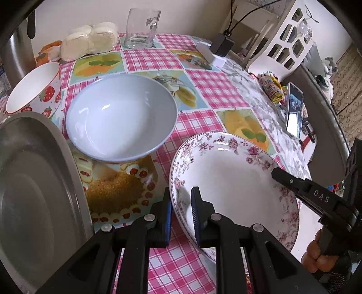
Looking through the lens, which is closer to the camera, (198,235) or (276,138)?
(198,235)

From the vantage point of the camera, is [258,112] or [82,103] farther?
[258,112]

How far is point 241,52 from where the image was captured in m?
0.559

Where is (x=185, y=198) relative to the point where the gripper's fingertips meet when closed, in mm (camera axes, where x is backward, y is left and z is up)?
(-3, -5, -8)

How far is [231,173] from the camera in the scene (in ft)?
0.582

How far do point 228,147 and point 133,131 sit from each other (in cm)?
12.7

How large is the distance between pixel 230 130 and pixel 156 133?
0.137 metres

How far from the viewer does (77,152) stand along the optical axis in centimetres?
13.7

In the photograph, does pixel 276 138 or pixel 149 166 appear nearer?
pixel 149 166

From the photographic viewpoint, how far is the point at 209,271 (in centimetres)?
12.3

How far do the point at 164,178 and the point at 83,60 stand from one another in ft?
1.063

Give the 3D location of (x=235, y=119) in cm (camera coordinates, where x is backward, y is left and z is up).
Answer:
(-24.2, -10.5, 6.9)

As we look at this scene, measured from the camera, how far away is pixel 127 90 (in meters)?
0.150

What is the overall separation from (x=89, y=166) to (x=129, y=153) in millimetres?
53

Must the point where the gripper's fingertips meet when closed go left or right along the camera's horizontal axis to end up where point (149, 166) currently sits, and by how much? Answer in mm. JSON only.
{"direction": "left", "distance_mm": 36}

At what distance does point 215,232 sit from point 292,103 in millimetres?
418

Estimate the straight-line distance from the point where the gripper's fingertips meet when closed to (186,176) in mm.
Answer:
21

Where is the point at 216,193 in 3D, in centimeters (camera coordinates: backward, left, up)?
(-15.9, -4.3, -4.5)

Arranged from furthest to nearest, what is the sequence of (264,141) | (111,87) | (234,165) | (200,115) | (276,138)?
(276,138)
(264,141)
(200,115)
(234,165)
(111,87)

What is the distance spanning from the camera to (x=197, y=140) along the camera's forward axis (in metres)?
0.160

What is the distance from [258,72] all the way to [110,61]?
519 mm

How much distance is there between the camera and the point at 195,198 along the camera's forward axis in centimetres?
10.4

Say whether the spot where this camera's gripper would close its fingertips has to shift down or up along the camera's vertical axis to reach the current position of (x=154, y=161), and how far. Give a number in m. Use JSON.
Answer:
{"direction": "up", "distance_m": 0.028}

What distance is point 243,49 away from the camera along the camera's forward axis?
0.588m

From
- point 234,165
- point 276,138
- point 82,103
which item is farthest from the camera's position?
point 276,138

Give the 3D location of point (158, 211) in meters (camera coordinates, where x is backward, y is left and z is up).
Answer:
(-0.087, 0.015, -0.037)

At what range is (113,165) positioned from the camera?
147 millimetres
